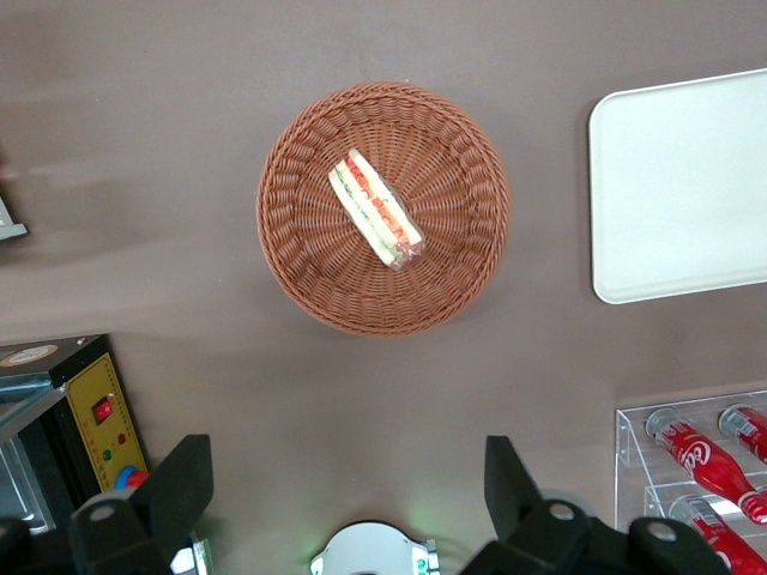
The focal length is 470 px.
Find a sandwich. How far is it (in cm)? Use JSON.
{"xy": [374, 210], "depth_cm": 49.5}
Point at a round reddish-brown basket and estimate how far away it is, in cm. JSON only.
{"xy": [289, 240], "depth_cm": 57.0}
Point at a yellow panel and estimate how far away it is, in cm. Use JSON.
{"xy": [102, 419], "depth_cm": 60.0}
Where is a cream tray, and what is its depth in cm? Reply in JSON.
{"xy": [683, 180], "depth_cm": 58.0}
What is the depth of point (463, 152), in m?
0.54
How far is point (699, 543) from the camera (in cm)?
9.3
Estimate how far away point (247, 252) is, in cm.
60.1
